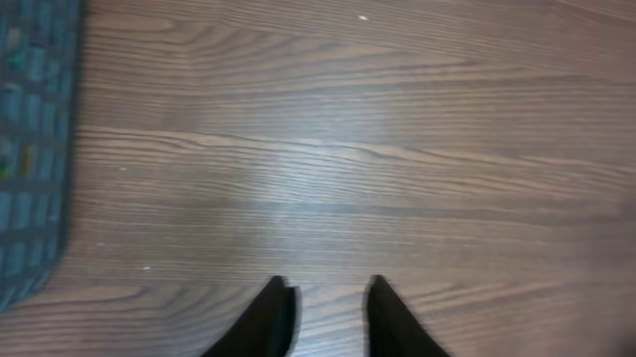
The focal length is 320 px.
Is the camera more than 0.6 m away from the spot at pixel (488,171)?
nope
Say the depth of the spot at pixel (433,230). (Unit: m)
0.392 m
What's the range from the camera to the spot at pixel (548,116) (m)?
0.430 m
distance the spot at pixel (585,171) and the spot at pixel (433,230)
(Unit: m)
0.241 m
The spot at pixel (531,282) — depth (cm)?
41.2 cm
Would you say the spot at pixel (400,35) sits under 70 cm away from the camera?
yep
